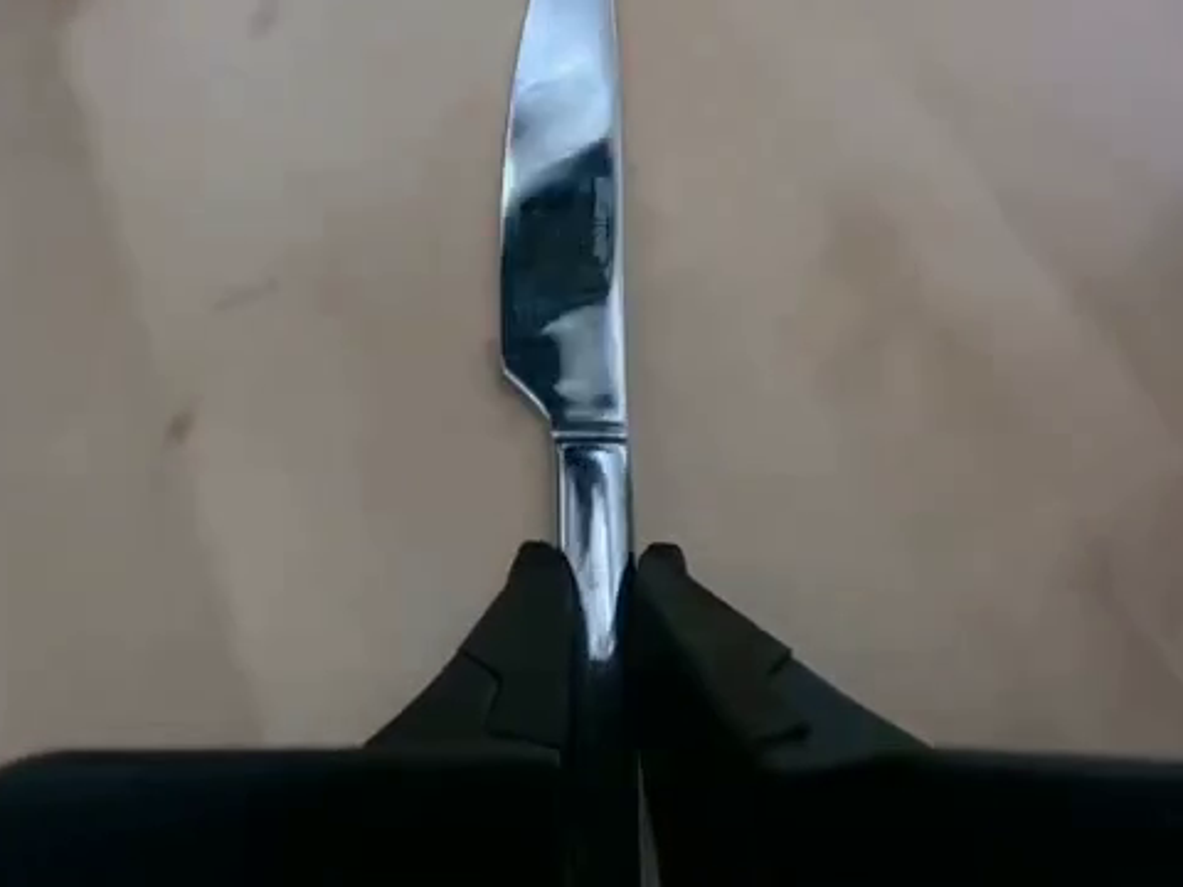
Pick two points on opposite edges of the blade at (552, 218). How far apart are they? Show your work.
Actual size ≈ 1.5 cm
Edges: (503, 219), (619, 217)
Apparent size = √((619 − 503)² + (219 − 217)²) = 116 px
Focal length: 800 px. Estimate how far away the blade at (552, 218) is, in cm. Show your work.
Distance from the camera = focal length × actual size / apparent size = 800 × 1.5 / 116 = 10.3 cm
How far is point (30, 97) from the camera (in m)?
0.110
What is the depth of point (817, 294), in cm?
10.0
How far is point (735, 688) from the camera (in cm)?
6.8
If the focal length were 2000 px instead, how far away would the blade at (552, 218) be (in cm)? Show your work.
Distance from the camera = focal length × actual size / apparent size = 2000 × 1.5 / 116 = 25.9 cm
